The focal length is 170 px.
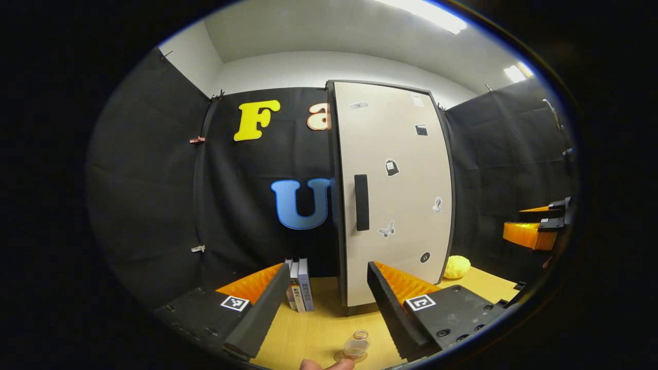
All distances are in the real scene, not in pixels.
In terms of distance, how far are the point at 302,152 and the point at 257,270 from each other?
2.718 ft

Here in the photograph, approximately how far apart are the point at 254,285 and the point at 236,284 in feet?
0.049

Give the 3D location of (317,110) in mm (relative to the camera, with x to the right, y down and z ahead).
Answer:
(-66, -538, 913)

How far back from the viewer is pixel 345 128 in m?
0.421

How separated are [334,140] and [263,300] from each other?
0.416m

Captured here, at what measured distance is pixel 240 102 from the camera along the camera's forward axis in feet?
2.700

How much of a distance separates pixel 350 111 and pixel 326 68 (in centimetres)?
96.2

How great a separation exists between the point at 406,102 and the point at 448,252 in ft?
1.924

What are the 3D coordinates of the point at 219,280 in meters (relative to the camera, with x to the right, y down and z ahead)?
(-0.672, 0.655, 0.696)

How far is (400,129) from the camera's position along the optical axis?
0.421 metres

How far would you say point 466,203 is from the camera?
90.3cm

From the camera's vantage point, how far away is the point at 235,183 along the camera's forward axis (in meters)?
0.800

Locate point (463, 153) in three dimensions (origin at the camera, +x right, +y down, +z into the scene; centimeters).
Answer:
(104.0, -29.7, 92.1)

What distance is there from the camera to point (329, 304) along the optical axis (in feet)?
1.763

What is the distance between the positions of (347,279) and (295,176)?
24.62 inches

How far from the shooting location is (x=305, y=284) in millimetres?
469

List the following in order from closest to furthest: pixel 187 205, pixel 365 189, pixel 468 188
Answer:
pixel 365 189
pixel 187 205
pixel 468 188

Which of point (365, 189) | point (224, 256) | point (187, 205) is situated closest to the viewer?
point (365, 189)

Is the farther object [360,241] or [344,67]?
[344,67]

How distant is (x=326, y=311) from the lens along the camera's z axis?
489 millimetres

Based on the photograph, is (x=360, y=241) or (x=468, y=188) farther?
(x=468, y=188)

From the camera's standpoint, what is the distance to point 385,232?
1.337 ft

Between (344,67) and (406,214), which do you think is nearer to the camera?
(406,214)
